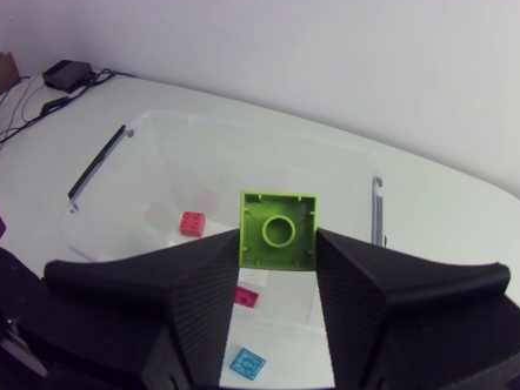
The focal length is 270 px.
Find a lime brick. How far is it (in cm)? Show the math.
Location: (278, 232)
Opposite edges: (275, 269), (279, 193)
Apparent size = √((279 − 275)² + (269 − 193)²) = 76 px
Physical size ≈ 3.0 cm
Distance from the camera = focal length × physical size ÷ apparent size = 270 × 3.0 ÷ 76 = 10.7 cm
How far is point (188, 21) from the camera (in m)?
0.52
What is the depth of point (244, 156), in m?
0.30
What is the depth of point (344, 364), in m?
0.06
